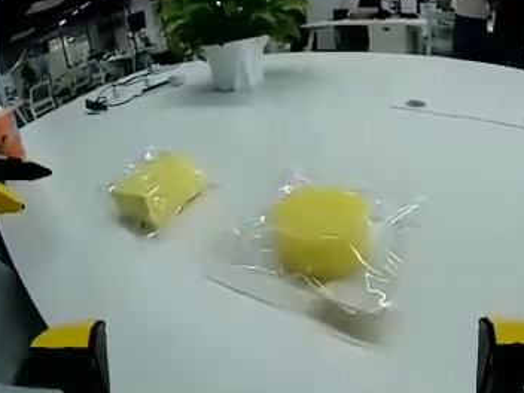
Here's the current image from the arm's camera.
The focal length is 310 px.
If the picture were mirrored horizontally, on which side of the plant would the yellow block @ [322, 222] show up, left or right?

left

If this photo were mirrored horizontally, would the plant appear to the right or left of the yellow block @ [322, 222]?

right

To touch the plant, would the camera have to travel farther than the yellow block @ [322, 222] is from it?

yes

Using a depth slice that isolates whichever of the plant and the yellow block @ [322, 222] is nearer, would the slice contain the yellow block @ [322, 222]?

yes

